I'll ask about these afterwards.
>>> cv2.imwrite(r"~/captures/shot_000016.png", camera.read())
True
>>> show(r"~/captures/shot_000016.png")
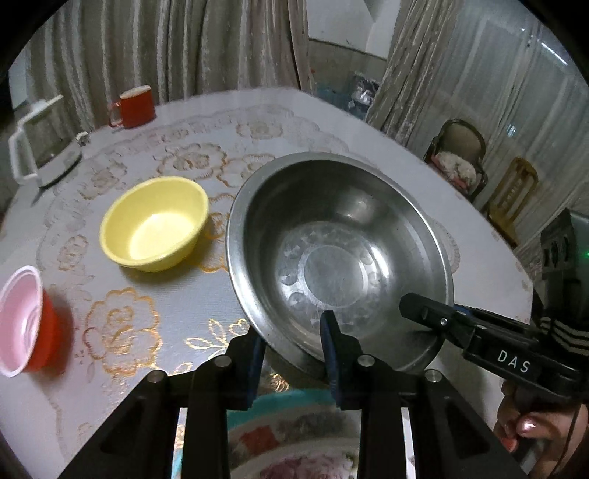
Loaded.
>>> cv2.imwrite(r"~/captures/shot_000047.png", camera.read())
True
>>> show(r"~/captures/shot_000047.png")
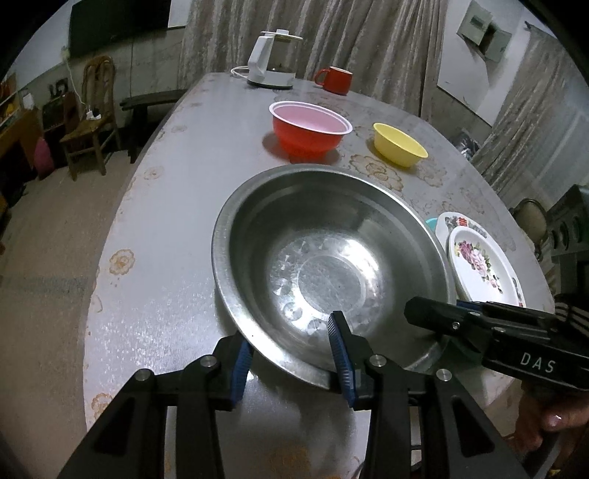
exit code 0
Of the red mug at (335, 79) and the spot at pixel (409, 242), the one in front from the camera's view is the spot at pixel (409, 242).
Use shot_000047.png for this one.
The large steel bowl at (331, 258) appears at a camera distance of 19.4cm.
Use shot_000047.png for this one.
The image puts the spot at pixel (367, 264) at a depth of 19.6cm.
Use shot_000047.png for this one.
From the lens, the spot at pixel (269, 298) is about 16.0cm away.
